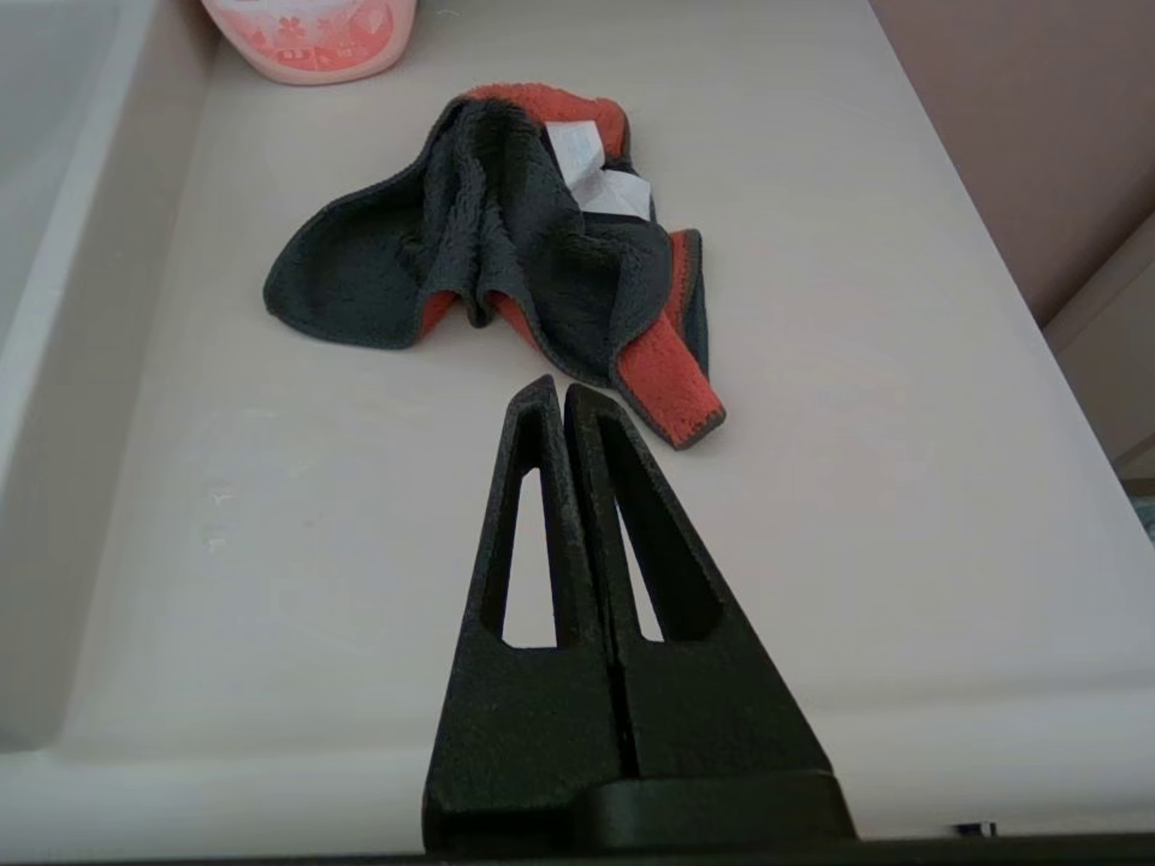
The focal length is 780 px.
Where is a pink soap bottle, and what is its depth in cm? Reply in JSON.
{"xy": [309, 40], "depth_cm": 37.3}
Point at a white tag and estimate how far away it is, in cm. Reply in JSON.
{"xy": [609, 190], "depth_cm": 33.6}
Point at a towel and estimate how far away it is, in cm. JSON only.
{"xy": [469, 232], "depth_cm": 30.8}
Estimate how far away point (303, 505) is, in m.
0.285
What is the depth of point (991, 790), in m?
0.240
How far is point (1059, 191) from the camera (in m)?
0.597
